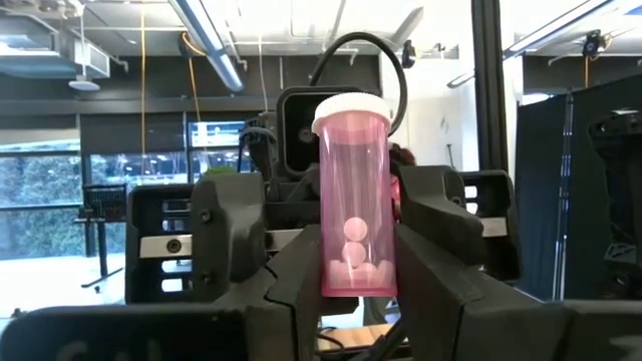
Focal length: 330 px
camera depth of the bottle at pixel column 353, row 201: 0.10 m
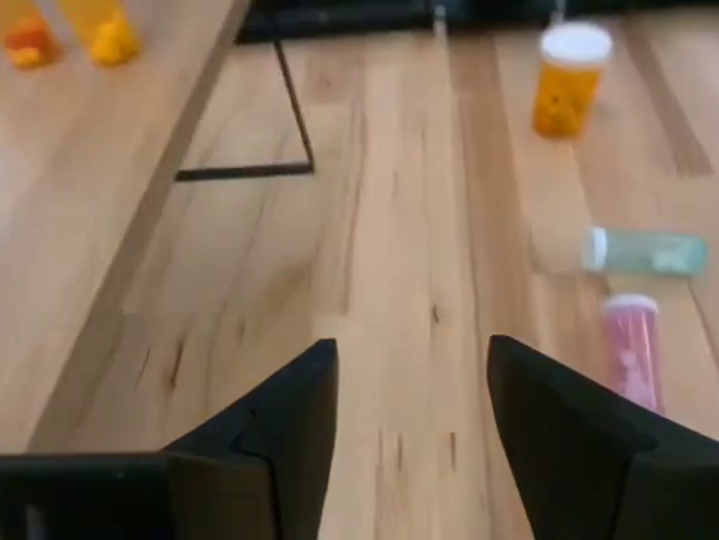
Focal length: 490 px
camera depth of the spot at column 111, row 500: 0.04 m
